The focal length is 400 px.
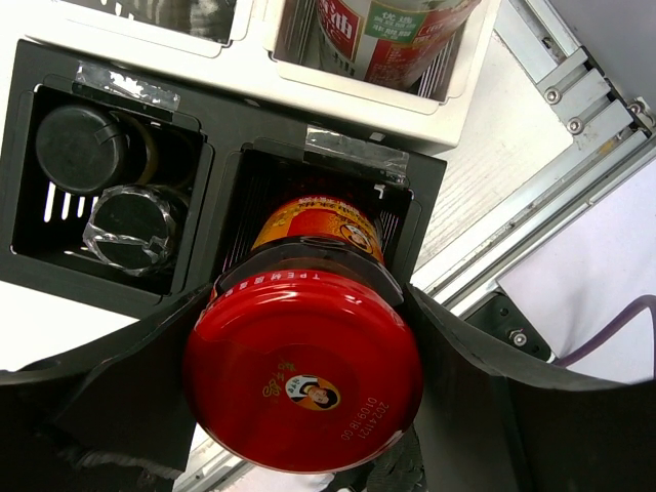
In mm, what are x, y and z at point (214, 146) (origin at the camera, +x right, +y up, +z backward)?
(-48, 45, -170)

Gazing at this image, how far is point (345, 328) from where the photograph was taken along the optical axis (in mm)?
95

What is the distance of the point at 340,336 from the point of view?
3.77 inches

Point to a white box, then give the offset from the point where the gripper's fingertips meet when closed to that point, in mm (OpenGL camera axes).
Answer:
(338, 98), offset (11, 80, -16)

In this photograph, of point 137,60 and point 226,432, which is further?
point 137,60

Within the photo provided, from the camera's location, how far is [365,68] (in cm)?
17.7

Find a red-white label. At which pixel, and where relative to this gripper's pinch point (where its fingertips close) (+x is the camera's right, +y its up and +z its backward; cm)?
(395, 31), offset (2.9, 9.0, 1.6)

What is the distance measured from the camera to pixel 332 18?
0.485 ft

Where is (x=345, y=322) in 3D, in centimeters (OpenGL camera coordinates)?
(0.4, -1.7, -9.5)

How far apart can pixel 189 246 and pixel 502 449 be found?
0.477 feet

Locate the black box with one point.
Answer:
(425, 183)

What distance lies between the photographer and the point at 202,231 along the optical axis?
6.91 inches

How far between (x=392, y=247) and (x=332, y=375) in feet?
0.299

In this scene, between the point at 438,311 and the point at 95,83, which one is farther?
the point at 95,83

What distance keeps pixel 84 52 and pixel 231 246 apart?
102 millimetres

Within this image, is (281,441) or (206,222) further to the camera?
(206,222)

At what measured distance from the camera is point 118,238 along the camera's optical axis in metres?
0.176

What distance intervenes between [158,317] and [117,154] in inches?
3.85

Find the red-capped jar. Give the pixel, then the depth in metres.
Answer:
(305, 374), 0.100 metres

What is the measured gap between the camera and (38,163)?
17.9 centimetres

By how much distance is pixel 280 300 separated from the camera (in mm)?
93
